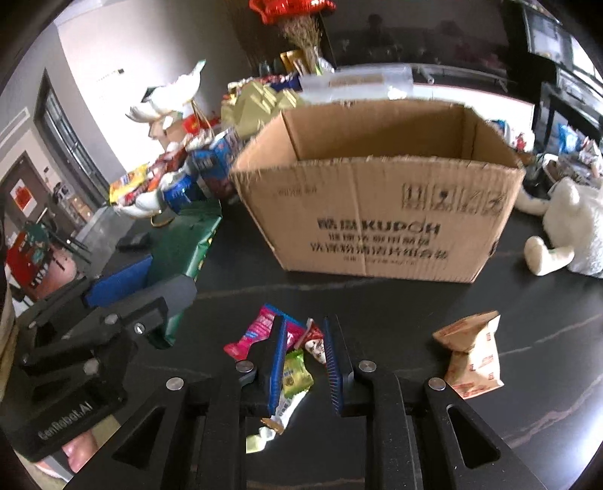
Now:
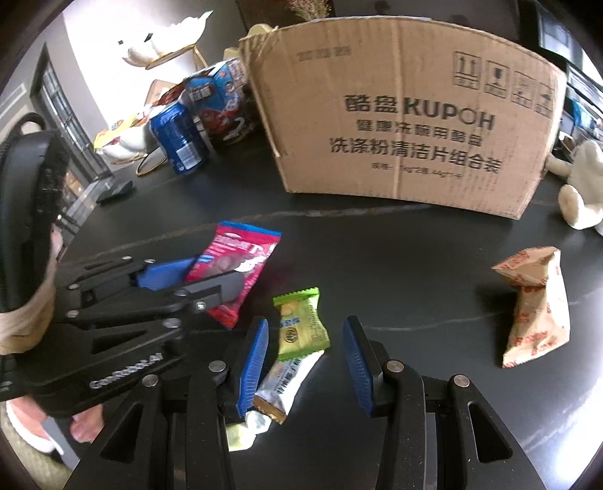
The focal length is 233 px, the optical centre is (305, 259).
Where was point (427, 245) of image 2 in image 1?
[385, 315]
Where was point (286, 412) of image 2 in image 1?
[284, 427]
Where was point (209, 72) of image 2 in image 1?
[210, 146]
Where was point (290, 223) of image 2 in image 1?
[286, 294]
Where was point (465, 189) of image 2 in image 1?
[420, 270]
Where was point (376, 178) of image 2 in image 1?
[348, 265]
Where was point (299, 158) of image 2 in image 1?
[289, 252]
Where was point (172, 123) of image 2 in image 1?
[182, 196]
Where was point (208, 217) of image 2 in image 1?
[225, 284]
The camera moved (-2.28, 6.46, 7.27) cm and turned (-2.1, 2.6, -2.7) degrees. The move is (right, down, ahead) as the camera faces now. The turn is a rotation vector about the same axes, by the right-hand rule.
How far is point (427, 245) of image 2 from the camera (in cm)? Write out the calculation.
Match in image 1: (385, 315)
Lens distortion: too large to triangulate
Depth by eye: about 16.3 cm
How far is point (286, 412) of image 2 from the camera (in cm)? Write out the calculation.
Match in image 1: (284, 427)
Lens distortion: too large to triangulate
Depth by eye: about 11.4 cm
